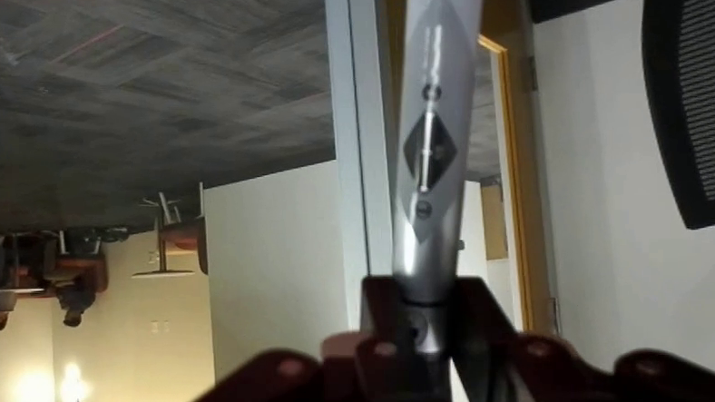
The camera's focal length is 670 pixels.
Question: camera to the point at (269, 132) distance pls
(in meters) Reply in plain English.
Answer: Along the camera's viewing axis, the point at (269, 132) is 3.85m out.

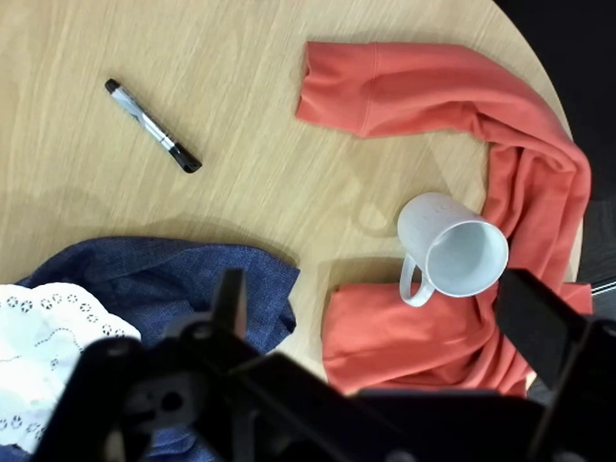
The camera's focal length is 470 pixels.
Question: camera to the marker located at (151, 125) distance pls
(in meters) Reply in plain English.
Answer: Along the camera's viewing axis, the marker located at (151, 125) is 0.53m out.

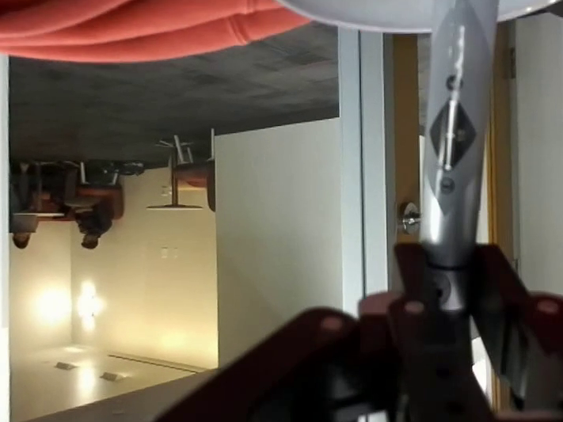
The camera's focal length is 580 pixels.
Question: camera to the marker located at (458, 114) distance pls
(in meters) Reply in plain English.
Answer: Along the camera's viewing axis, the marker located at (458, 114) is 0.14m out.

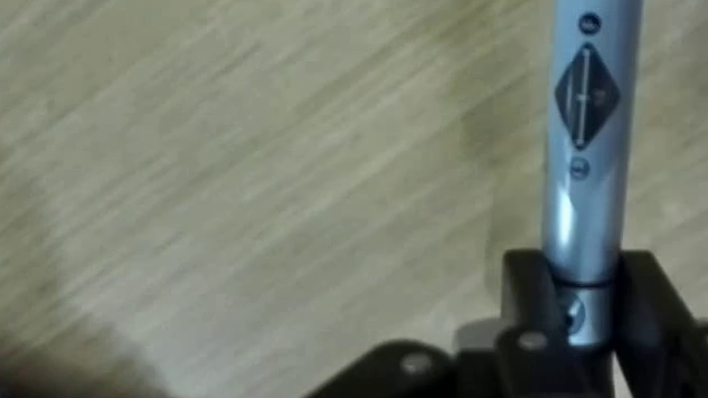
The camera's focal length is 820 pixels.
Question: camera to the point at (78, 240) distance pls
(in meters) Reply in plain English.
Answer: Along the camera's viewing axis, the point at (78, 240) is 0.22m out.

